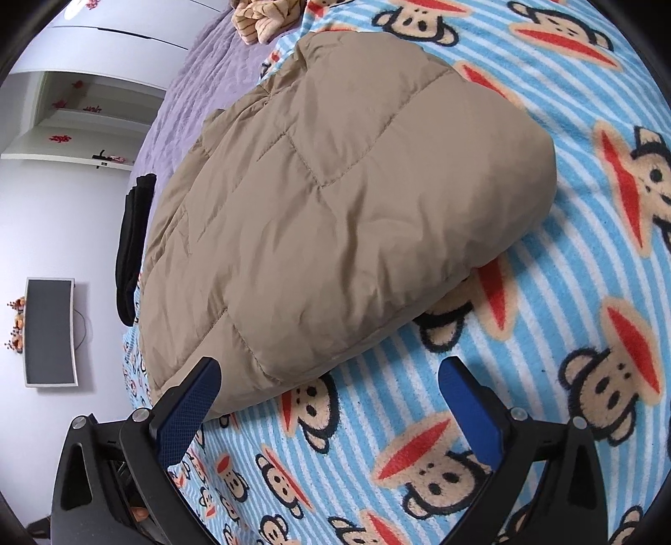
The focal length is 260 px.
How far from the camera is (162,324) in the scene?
20.3cm

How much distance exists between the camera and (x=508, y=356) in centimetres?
10.8

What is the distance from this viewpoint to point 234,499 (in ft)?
0.869

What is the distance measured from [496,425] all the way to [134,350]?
0.938 m

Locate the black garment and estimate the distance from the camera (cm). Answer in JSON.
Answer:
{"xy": [132, 247], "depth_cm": 60.5}

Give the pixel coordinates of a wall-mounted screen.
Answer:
(50, 330)

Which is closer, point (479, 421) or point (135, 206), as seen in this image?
point (479, 421)

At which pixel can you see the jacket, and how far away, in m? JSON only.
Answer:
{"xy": [335, 201], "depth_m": 0.107}

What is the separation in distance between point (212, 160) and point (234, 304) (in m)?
0.135

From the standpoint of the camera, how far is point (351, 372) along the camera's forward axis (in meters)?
0.169

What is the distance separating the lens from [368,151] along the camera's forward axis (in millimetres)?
101

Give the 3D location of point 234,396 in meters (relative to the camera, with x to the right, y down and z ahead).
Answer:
(-0.064, 0.074, 0.156)

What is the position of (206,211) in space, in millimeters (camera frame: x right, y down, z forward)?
(-93, -57, 175)

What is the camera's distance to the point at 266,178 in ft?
0.438

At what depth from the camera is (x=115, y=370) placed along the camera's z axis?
1236 millimetres

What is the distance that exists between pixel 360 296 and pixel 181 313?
5.84 inches

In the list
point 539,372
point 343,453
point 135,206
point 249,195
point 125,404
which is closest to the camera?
point 539,372

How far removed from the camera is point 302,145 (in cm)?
12.3

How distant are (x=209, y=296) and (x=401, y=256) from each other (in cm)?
11.7

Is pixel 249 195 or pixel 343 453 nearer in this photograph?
pixel 249 195
